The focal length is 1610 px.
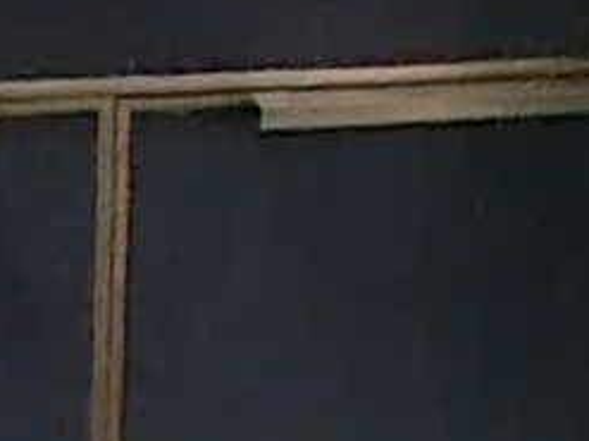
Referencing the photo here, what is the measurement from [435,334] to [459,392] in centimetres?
3.8

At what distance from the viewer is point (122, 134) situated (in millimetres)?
679

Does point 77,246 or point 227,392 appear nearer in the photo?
point 77,246

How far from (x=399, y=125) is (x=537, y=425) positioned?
0.659ft

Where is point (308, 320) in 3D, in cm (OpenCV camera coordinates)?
(0.7, 4.7, 76.2)

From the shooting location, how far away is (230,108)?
27.29 inches

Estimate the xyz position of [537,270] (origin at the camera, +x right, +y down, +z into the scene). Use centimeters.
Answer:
(11.9, 2.5, 78.8)

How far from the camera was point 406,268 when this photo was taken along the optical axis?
761mm

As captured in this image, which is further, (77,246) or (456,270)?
(456,270)

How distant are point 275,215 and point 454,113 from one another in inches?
3.65

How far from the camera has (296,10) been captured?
85.2 centimetres

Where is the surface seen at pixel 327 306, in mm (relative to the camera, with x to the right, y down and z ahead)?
(16, 40, 757)

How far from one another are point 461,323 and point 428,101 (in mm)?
129

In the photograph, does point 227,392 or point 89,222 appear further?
point 227,392

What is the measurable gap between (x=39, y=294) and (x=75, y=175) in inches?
2.39

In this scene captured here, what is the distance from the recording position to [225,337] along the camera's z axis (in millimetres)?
755

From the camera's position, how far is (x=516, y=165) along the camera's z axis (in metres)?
0.75

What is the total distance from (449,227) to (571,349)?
10.7cm

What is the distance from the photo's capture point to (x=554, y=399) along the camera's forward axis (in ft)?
2.69

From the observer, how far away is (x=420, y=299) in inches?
30.44

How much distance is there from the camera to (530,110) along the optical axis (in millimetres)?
741
